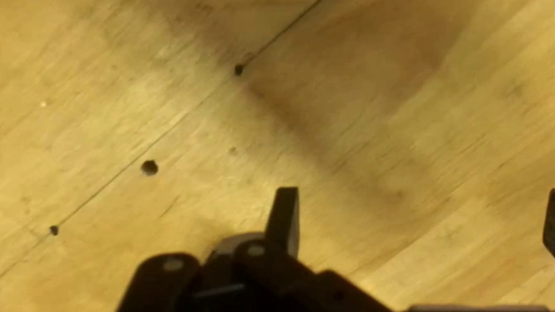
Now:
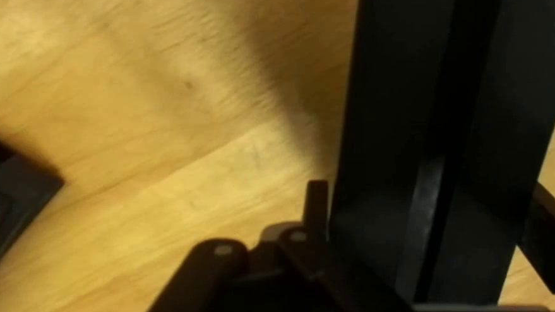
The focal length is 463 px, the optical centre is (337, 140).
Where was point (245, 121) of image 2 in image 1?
[440, 213]
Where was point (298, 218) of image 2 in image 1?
[482, 279]
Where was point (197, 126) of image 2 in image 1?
[406, 222]
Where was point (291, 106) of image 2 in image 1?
[474, 196]
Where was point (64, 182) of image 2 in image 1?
hidden
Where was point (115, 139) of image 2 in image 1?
[346, 242]
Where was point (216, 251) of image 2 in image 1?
on the gripper
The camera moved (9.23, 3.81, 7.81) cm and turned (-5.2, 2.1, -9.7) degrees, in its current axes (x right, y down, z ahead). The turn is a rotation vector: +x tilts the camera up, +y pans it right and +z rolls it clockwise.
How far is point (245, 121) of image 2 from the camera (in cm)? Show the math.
Match in image 1: (440, 213)
Lens distortion: small
Corrected for the turn = (440, 213) rotated by (5.2, -2.1, 9.7) degrees = (411, 185)
Parallax in x = 411 - 245 = 166 px
Pixels from centre = 411 - 337 = 74 px
Depth = (focal length · move right - pixels from centre · move ahead) / parallax = (463 · 9.23 - 74 · 7.81) / 166 = (4273.49 - 577.94) / 166 = 3695.55 / 166 = 22.3 cm
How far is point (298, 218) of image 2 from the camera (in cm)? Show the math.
Match in image 1: (482, 279)
Lens distortion: small
Corrected for the turn = (482, 279) rotated by (5.2, -2.1, 9.7) degrees = (439, 253)
Parallax in x = 439 - 298 = 141 px
Pixels from centre = 439 - 337 = 102 px
Depth = (focal length · move right - pixels from centre · move ahead) / parallax = (463 · 9.23 - 102 · 7.81) / 141 = (4273.49 - 796.62) / 141 = 3476.87 / 141 = 24.7 cm
